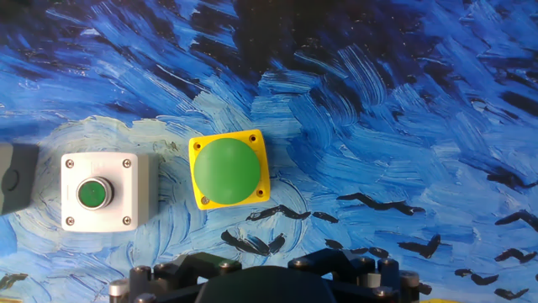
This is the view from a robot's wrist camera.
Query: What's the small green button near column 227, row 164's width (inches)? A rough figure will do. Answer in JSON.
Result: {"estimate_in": 2}
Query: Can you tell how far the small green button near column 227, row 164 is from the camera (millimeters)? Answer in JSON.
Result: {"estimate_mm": 339}
